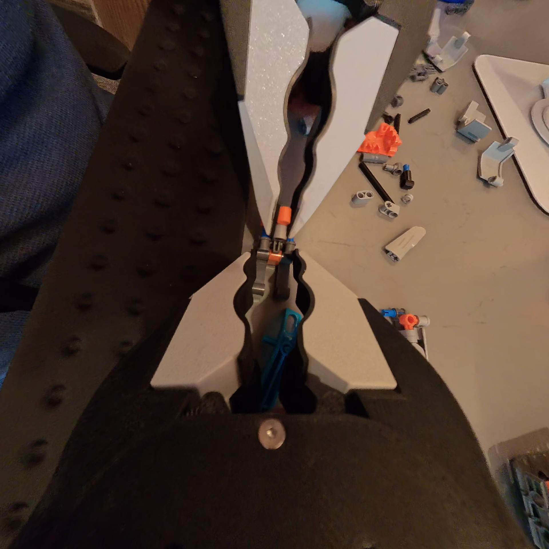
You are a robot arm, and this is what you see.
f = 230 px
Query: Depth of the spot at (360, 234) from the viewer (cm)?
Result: 18.4 cm
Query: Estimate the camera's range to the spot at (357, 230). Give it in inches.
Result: 7.3 in
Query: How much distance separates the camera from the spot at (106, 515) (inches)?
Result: 1.5 in
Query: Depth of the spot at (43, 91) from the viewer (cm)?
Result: 14.8 cm
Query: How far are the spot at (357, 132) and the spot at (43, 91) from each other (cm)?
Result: 19.9 cm
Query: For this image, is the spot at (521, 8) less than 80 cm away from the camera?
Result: yes
